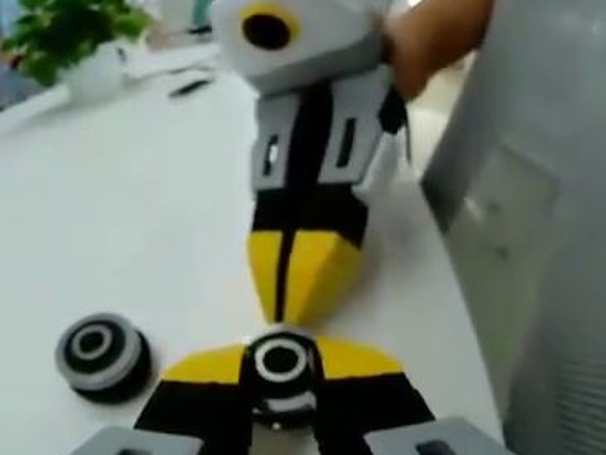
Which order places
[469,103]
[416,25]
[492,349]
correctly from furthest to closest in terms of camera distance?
[469,103], [416,25], [492,349]

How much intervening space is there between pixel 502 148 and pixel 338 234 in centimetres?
15.1

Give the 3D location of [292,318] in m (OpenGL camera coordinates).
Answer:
(-0.004, -0.039, -0.146)

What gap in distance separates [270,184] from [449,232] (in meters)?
0.144

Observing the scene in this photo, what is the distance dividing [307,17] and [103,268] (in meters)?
0.188

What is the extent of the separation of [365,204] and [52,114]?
80.4 centimetres

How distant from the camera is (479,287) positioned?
0.195m

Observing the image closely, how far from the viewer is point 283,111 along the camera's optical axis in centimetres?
18.2

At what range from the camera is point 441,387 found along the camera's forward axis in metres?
0.129

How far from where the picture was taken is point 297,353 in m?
0.127

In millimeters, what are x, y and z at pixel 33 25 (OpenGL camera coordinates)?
(-567, 411, -486)

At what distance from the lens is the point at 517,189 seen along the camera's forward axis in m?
0.192

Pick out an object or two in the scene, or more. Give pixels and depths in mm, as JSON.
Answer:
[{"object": "plant", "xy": [75, 25], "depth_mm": 524}]

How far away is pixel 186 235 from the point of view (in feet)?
0.746

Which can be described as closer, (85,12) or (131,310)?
(131,310)

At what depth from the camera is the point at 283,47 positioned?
14.7 cm

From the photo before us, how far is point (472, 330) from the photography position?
0.494 feet

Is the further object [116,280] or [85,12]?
[85,12]
